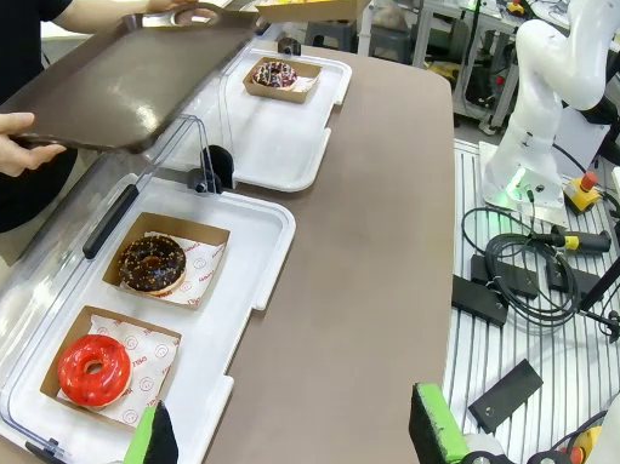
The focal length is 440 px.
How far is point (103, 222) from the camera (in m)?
0.403
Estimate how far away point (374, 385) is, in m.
0.518
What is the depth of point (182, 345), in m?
0.549
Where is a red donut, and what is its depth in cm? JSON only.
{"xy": [96, 370], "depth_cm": 50.8}
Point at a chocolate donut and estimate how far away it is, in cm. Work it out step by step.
Pixel: (152, 262)
Endpoints: (119, 263), (185, 263)
Span in pixels = 185 - 119 = 66 px
Physical span ≈ 9.3 cm
Distance from the camera = focal length · physical span / span in pixels = 440 · 9.3 / 66 = 62.0 cm
